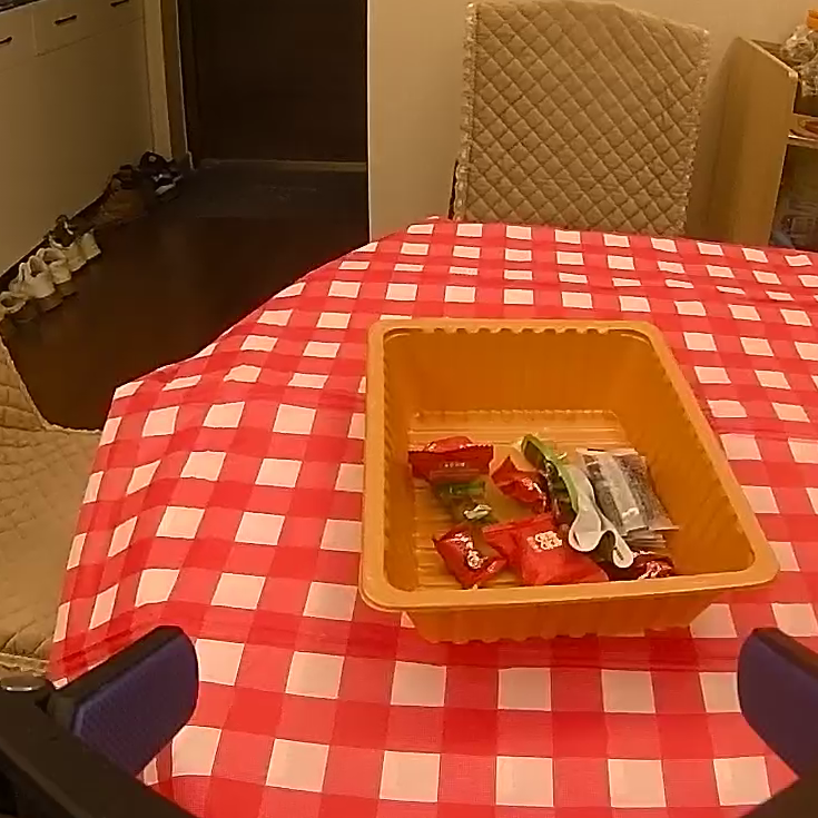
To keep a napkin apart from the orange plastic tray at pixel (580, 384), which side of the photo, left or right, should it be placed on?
Left.
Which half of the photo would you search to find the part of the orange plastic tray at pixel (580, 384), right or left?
Right.
